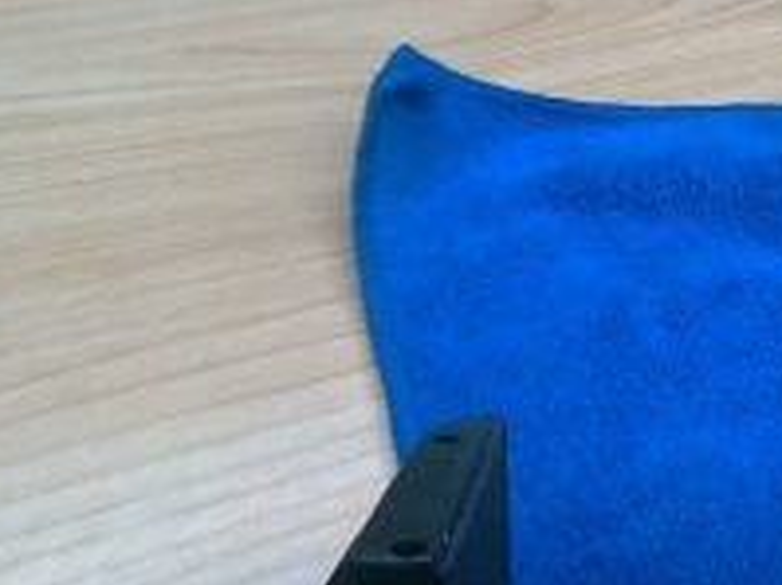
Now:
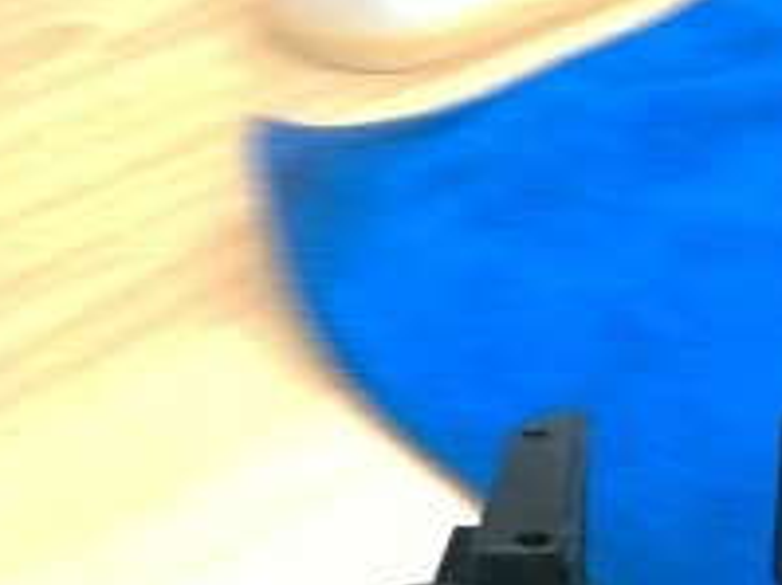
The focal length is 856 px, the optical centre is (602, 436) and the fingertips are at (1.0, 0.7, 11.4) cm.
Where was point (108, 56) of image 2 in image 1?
[709, 17]
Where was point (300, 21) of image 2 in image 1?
out of view
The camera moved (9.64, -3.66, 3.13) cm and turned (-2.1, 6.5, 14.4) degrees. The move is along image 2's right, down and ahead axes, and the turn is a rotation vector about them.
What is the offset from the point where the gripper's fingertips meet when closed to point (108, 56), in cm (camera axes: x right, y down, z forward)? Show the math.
Match in image 1: (709, 17)
Lens distortion: small
Without the rotation = (709, 17) rotated by (2.1, -6.5, -14.4) degrees = (500, -24)
Shift in x = 500 − 108 = 392 px
Pixels from centre = 500 − 602 = -102 px
Depth = (focal length × move right − pixels from centre × move ahead) ÷ shift = (856 × 9.64 − (-102) × 3.13) ÷ 392 = (8251.84 − (-319.26)) ÷ 392 = 8571.1 ÷ 392 = 21.9 cm
Right of the camera ≈ -12.8 cm
Down from the camera ≈ -9.8 cm
From the fingertips = (right, down, depth) − fingertips = (-12.8, -9.8, 21.9) − (1.0, 0.7, 11.4) = (-13.8, -10.5, 10.5) cm
Between the fingers? no
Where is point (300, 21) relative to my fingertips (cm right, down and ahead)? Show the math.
Match in image 1: out of view, so can't triangulate
Estimated depth ≈ 20.8 cm
Right of the camera = (x − centre x) × depth ÷ focal length = (300 − 602) × 20.8 ÷ 856 = -7.3 cm
Down from the camera = (y − centre y) × depth ÷ focal length = (21 − 436) × 20.8 ÷ 856 = -10.1 cm
From the fingertips = (right, down, depth) − fingertips = (-7.3, -10.1, 20.8) − (1.0, 0.7, 11.4) = (-8.3, -10.8, 9.4) cm
Between the fingers? no
